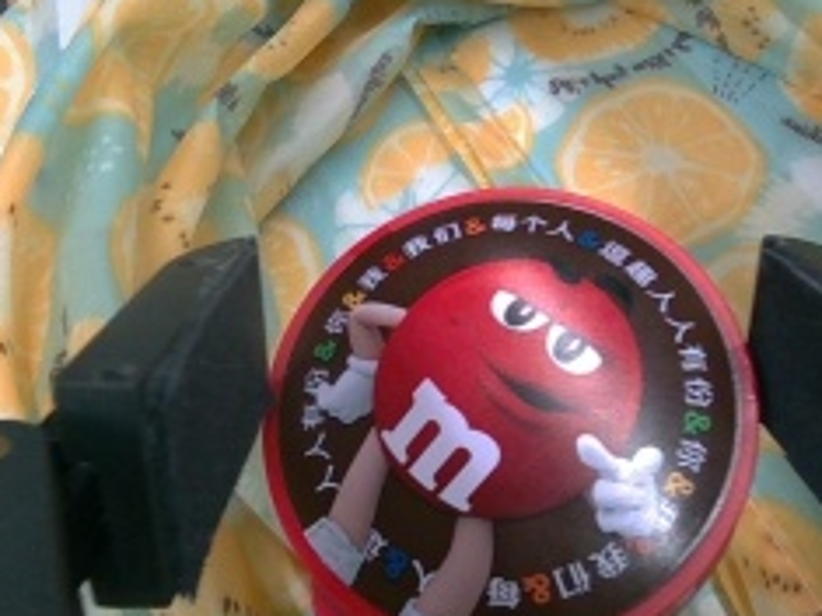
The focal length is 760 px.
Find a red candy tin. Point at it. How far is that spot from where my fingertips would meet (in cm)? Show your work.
Where the fingertips would meet: pixel (523, 309), depth ≈ 11.2 cm
Red candy tin: pixel (512, 432), depth ≈ 9.2 cm
Ahead = object depth − fingertip depth = 9.2 − 11.2 = -2.0 cm
Right of the fingertips ≈ -0.3 cm
Down from the fingertips ≈ 1.4 cm
Total distance = √(ahead² + right² + down²) = √((-2.0)² + (-0.3)² + 1.4²) = 2.5 cm
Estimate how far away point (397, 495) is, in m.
0.084
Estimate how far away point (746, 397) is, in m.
0.080
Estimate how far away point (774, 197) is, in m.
0.187
